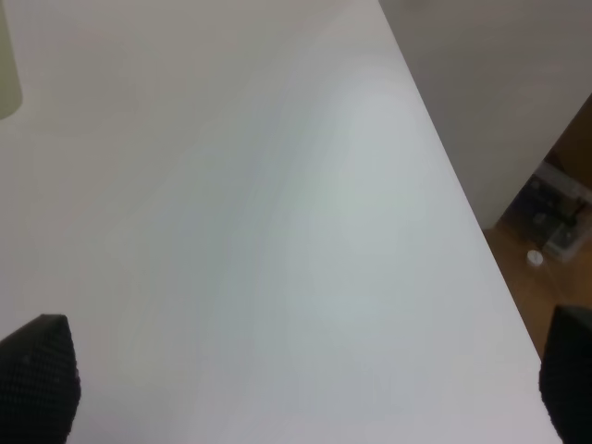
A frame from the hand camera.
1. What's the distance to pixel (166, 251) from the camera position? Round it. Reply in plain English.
Pixel (166, 251) is at a depth of 13 in.
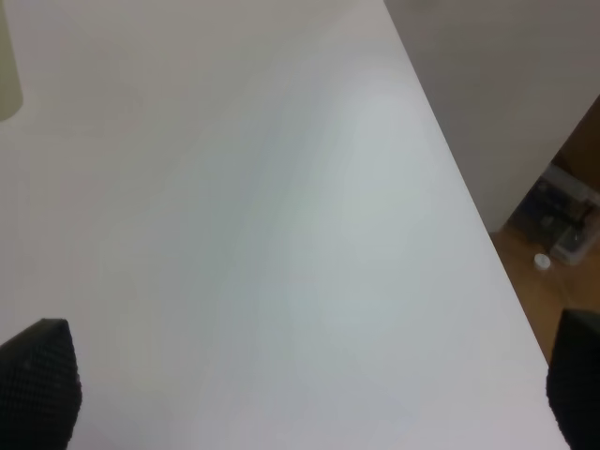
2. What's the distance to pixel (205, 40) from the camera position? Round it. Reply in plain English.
Pixel (205, 40) is at a depth of 19 in.
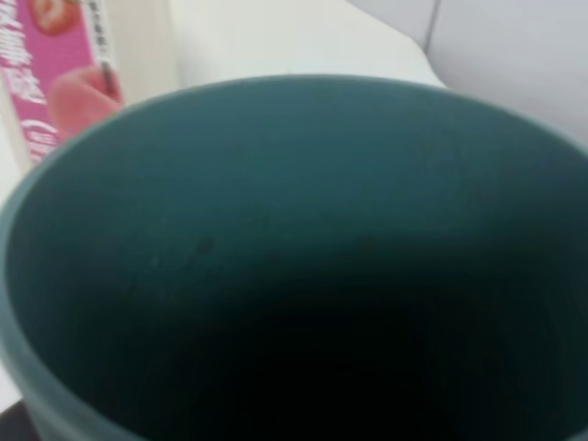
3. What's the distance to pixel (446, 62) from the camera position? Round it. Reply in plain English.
Pixel (446, 62) is at a depth of 13 in.
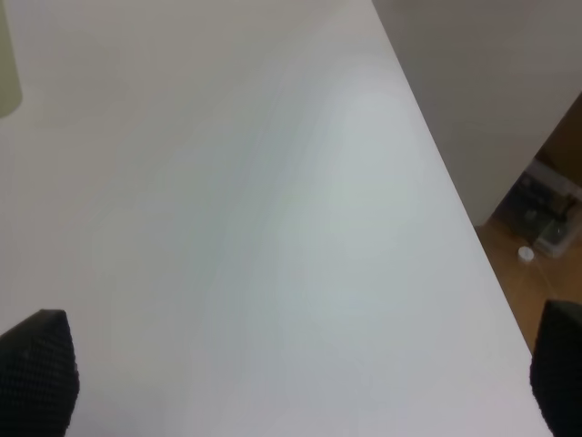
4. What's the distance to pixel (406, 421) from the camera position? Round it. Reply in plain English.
Pixel (406, 421) is at a depth of 11 in.
